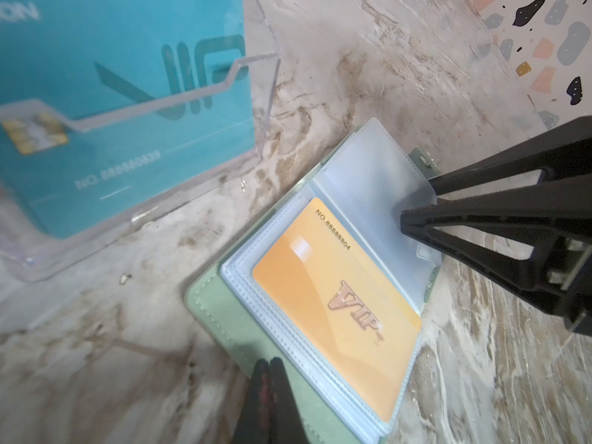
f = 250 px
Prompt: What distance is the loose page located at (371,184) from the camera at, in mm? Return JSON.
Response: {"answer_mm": 164}

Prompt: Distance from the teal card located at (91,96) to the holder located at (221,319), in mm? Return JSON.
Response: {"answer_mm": 78}

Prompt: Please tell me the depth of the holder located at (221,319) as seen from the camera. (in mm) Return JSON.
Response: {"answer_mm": 92}

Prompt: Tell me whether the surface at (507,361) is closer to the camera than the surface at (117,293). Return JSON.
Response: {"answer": false}

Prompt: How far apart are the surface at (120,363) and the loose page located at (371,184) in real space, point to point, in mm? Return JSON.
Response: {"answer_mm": 152}

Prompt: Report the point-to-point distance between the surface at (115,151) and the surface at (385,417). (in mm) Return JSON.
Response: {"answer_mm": 143}

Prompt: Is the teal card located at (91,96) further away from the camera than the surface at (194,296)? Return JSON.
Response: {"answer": false}

